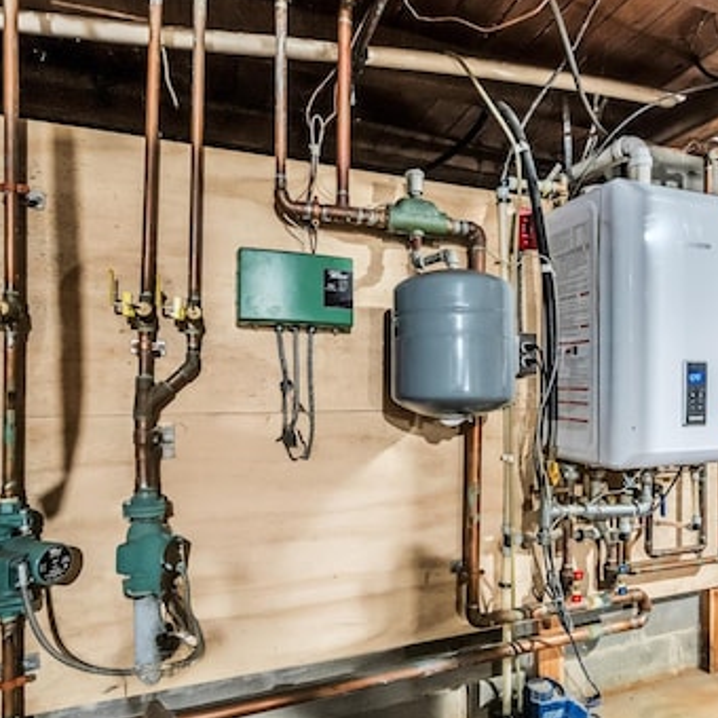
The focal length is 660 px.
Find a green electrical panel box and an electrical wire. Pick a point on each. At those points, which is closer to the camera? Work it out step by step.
Green electrical panel box: at (294, 290), depth ≈ 146.9 cm
Electrical wire: at (93, 668), depth ≈ 127.2 cm
Comparison: 127.2 < 146.9
Closer to the camera: electrical wire
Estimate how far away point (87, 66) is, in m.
1.659
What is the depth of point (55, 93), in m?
1.672
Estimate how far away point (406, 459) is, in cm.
161.8
